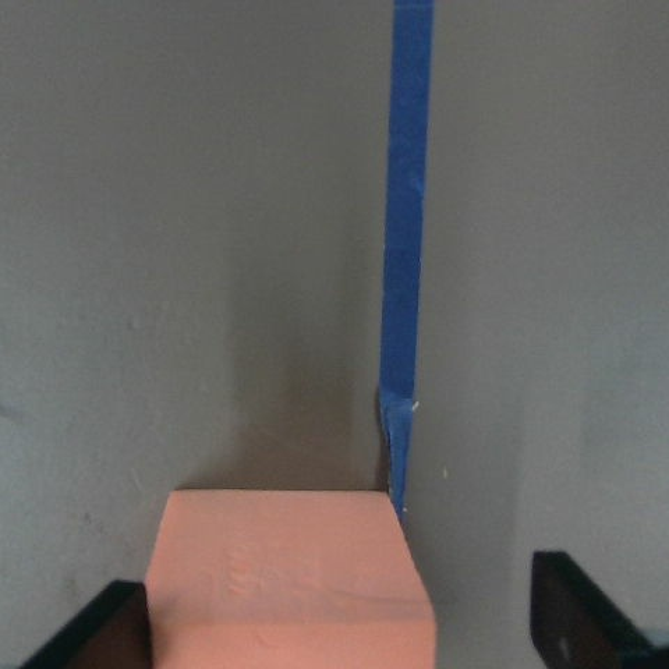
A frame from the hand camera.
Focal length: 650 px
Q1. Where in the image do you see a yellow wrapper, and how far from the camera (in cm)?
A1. I can't see the yellow wrapper here.

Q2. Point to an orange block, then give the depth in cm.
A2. 293,577, 13.8 cm

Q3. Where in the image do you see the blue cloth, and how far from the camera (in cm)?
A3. I can't tell, because I don't see any blue cloth.

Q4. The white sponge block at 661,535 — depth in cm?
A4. I can't see the white sponge block here.

